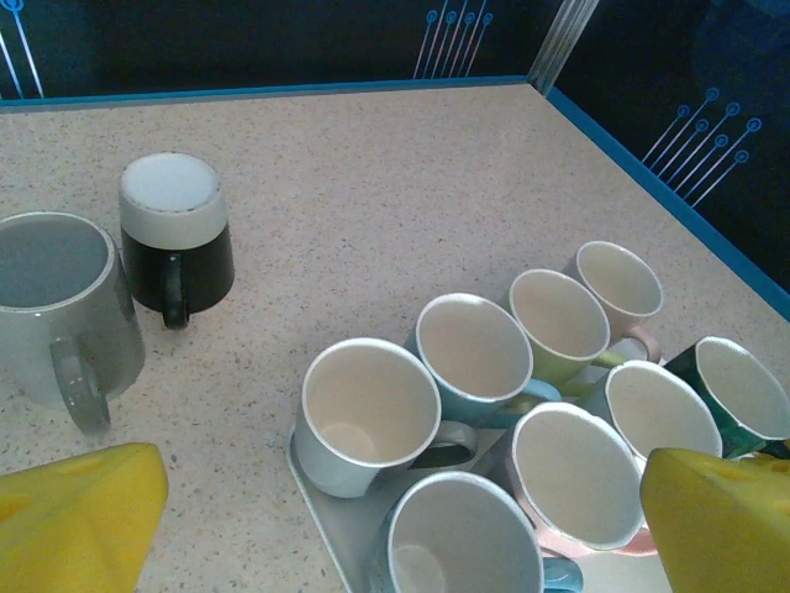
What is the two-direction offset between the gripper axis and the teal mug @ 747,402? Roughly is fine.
25cm to the right, 16cm down
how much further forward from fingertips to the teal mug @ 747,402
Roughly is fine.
21cm
